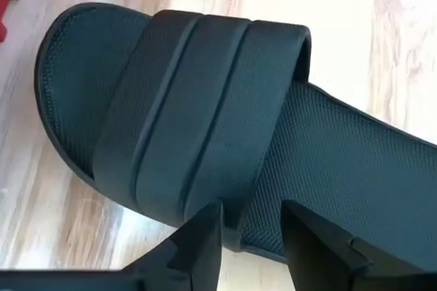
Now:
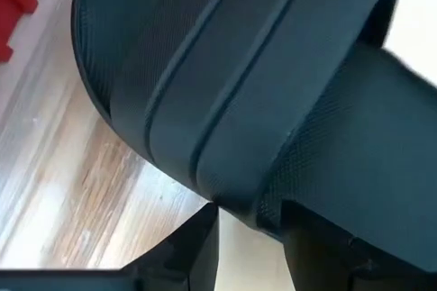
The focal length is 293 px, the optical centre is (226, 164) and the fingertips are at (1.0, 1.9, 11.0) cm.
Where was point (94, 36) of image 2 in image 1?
[60, 104]
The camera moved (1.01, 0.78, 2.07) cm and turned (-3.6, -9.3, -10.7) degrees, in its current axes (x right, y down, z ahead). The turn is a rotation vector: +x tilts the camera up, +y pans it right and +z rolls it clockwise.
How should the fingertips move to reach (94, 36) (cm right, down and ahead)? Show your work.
Same point in image 1: (60, 104)
Lens distortion: small
With the camera's turn undone = (60, 104) rotated by (3.6, 9.3, 10.7) degrees = (130, 65)
Parallax in x = 130 - 94 = 36 px
Pixels from centre = 130 - 226 = -96 px
Depth = (focal length * move right - pixels from centre * move ahead) / parallax = (293 * 1.01 - (-96) * 2.07) / 36 = (295.93 - (-198.72)) / 36 = 494.65 / 36 = 13.7 cm
Right of the camera = (x - centre x) * depth / focal length = (94 - 226) * 13.7 / 293 = -6.2 cm
Down from the camera = (y - centre y) * depth / focal length = (36 - 164) * 13.7 / 293 = -6.0 cm
From the fingertips = (right, down, depth) - fingertips = (-6.2, -6.0, 13.7) - (1.0, 1.9, 11.0) = (-7.2, -7.9, 2.7) cm
Between the fingers? no
